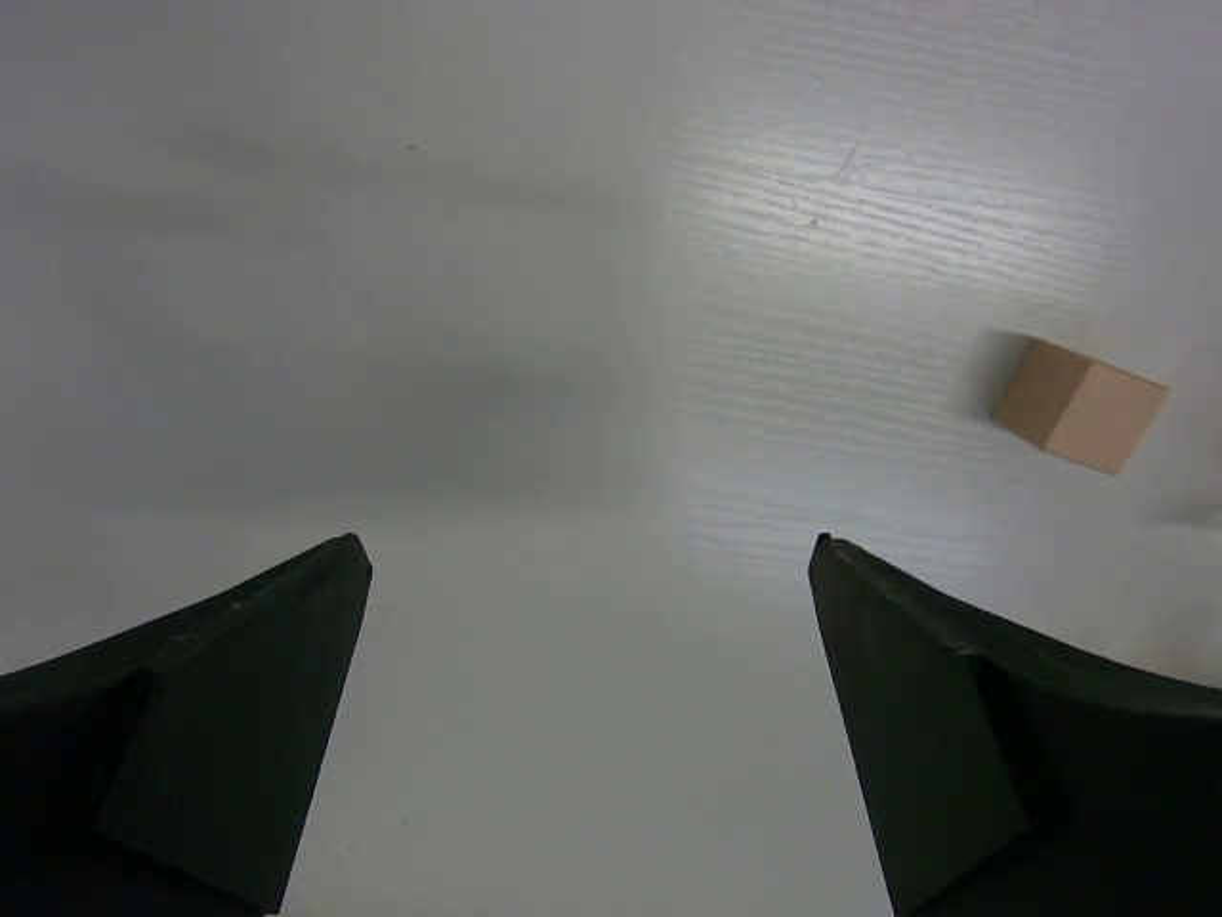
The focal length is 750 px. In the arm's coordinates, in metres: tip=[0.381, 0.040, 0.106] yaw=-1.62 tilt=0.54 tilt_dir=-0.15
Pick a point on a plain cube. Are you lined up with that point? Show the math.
Plain cube: pixel (1079, 409)
Going straight down, the gripper lands at: (577, 417)
Error right in the picture ≈ 0.148 m
Error up in the picture ≈ 0.006 m
Picture right, in the arm's axes = (cos(yaw), sin(yaw)) = (cos(-1.62), sin(-1.62)) = (-0.049, -0.999)
Picture up, in the arm's axes = (-sin(yaw), cos(yaw)) = (0.999, -0.049)
Move = error right × picture right + error up × picture up = 0.148 × (-0.049, -0.999) + 0.006 × (0.999, -0.049) = (-0.001, -0.148) m
New position = tip + move = (0.381, 0.040) + (-0.001, -0.148) = (0.380, -0.108) m
Distance to move = √((-0.001)² + (-0.148)²) = 0.148 m
Lined up (within 0.02 m)? 0.148 ≥ 0.02, so no
